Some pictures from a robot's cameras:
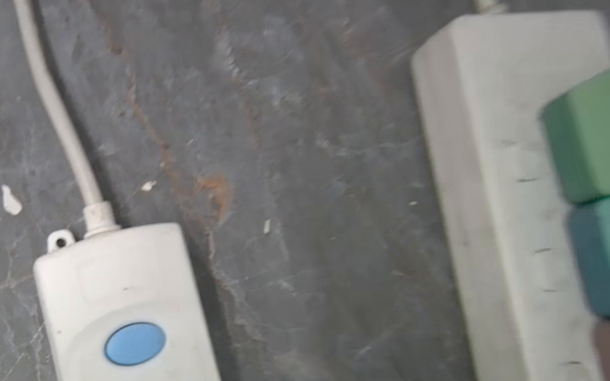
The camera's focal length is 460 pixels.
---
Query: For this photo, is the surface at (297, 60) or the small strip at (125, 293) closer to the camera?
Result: the small strip at (125, 293)
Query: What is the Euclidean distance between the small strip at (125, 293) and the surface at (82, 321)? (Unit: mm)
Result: around 16 millimeters
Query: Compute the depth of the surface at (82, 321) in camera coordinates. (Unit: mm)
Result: around 127 millimeters
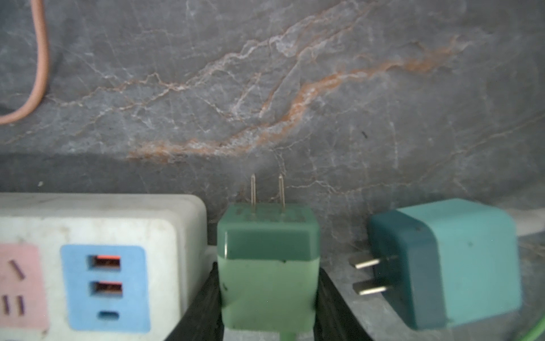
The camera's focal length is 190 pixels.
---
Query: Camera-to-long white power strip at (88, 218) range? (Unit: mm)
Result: around 72 millimeters
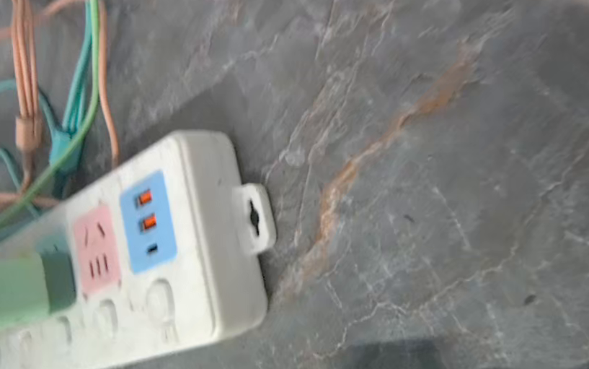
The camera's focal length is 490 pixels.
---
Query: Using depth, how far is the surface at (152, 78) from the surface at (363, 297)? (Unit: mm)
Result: around 156 millimeters
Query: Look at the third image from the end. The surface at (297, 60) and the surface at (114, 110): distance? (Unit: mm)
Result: around 87 millimeters
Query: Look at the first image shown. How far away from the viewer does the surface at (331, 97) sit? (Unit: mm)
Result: around 227 millimeters
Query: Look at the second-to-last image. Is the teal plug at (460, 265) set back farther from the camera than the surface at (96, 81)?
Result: no
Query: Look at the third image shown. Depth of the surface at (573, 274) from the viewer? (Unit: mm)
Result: around 131 millimeters
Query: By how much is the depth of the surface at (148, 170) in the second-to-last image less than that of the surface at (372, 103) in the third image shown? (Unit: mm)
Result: 73 millimeters
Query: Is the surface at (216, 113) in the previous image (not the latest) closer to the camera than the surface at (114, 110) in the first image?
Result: yes
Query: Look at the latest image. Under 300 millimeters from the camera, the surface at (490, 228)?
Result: yes
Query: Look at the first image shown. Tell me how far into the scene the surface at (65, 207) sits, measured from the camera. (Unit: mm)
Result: around 159 millimeters
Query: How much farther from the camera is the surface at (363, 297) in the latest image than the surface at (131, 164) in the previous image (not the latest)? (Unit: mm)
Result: 79 millimeters
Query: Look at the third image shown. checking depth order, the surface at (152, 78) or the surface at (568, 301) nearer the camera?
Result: the surface at (568, 301)
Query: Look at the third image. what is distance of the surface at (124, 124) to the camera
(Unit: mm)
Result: around 278 millimeters
